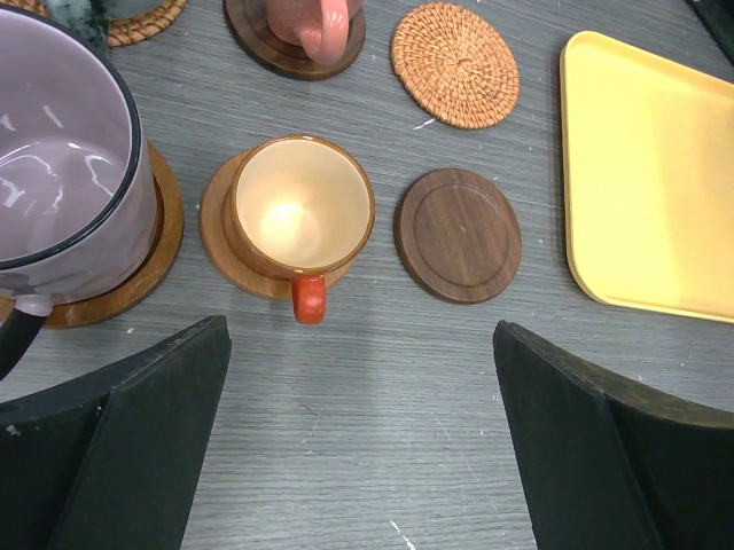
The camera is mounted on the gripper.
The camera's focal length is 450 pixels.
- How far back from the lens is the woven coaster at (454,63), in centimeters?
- 31.4 cm.
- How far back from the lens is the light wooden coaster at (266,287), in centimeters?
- 23.9 cm.
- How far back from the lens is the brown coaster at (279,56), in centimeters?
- 26.9 cm.
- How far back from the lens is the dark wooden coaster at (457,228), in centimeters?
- 28.6 cm.
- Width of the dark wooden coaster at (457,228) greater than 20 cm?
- No.
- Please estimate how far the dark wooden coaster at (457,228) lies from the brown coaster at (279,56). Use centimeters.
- 15.1 cm.
